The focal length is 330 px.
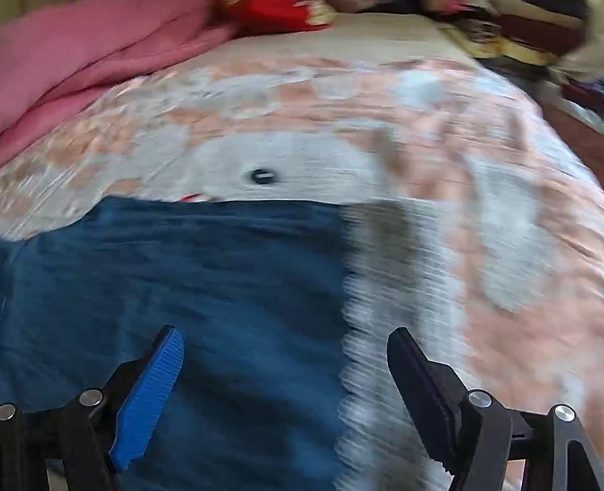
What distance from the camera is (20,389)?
0.522ft

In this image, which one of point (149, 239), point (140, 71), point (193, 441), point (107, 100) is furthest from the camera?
point (140, 71)

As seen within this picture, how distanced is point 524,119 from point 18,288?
2.114 feet

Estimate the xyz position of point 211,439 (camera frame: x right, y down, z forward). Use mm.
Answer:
(-45, 99, 141)

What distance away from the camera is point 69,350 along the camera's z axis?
179 millimetres

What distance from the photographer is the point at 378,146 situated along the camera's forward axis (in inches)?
13.06

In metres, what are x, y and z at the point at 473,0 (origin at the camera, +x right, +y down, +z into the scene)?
(0.811, -1.124, 1.035)

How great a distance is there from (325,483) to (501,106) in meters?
0.53

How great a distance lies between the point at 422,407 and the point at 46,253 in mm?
310

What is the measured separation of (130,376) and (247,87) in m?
0.51

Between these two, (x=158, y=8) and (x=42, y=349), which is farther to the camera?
(x=158, y=8)

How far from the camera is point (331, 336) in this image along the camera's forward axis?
177 mm

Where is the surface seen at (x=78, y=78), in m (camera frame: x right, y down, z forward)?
(-0.505, -0.387, 0.545)

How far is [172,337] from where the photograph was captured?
4.05 inches

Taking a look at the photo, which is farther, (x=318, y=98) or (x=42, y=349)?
(x=318, y=98)

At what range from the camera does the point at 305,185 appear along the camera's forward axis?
29.1cm

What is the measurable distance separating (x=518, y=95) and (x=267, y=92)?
0.48 meters

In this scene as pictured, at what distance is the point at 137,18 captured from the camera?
0.62 metres

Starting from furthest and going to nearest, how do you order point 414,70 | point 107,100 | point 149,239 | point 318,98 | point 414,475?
1. point 107,100
2. point 414,70
3. point 318,98
4. point 149,239
5. point 414,475

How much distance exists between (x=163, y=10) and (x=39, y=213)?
0.77 m

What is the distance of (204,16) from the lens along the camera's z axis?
923 mm

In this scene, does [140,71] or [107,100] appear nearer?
[107,100]

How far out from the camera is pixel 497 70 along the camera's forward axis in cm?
113.4
